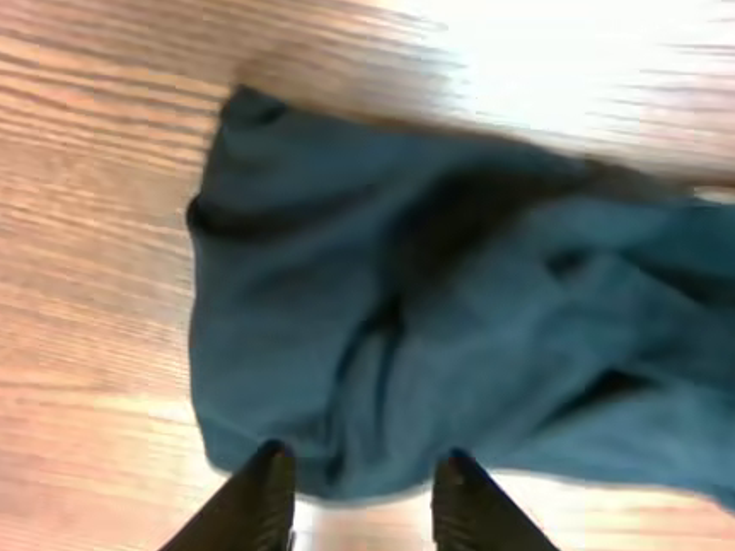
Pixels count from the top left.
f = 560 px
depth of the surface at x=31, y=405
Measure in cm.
29.3 centimetres
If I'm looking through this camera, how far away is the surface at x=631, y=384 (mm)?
251 millimetres
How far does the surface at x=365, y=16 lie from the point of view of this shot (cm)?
20.6 centimetres
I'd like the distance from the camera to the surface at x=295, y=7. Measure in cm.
20.6 centimetres
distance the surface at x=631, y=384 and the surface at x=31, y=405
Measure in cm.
30.3 centimetres
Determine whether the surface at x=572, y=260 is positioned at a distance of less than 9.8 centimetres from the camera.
no
